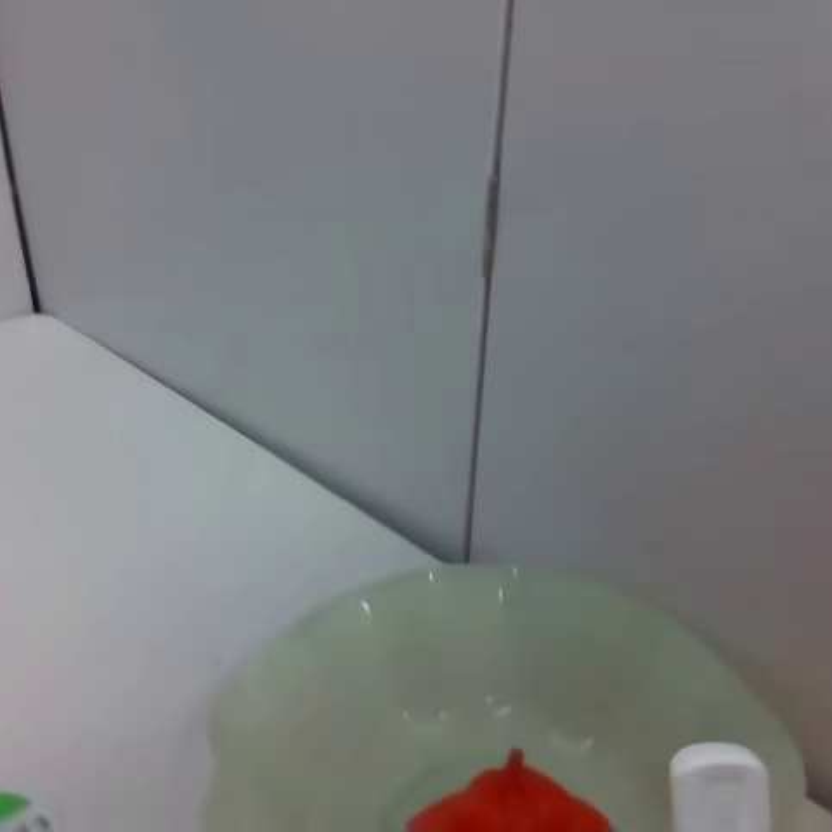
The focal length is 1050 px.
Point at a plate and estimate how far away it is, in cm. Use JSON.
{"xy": [408, 659], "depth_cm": 45.3}
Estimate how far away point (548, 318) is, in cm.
44.5
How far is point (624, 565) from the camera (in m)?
0.472
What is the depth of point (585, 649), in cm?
45.5
